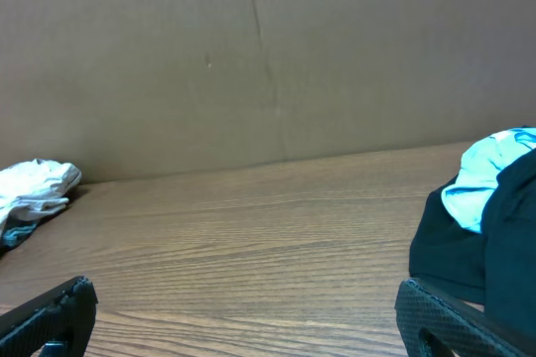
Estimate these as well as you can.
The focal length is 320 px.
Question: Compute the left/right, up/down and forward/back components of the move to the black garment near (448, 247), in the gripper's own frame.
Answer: Right by 20.0 cm, then down by 12.4 cm, then forward by 19.0 cm.

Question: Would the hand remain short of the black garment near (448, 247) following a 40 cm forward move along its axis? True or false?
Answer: False.

